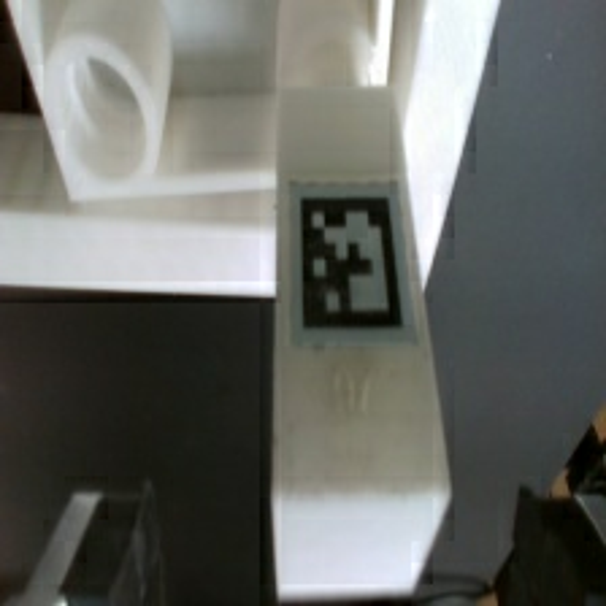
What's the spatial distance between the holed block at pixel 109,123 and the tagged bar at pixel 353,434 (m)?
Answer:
0.114 metres
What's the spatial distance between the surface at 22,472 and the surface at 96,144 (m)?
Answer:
0.175 metres
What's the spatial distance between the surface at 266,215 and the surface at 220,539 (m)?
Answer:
0.197 metres
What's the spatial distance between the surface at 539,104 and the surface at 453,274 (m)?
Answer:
0.056 metres
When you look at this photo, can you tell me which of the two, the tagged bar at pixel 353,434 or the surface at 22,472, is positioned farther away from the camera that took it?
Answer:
The surface at 22,472
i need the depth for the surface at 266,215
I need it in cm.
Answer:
15.2 centimetres
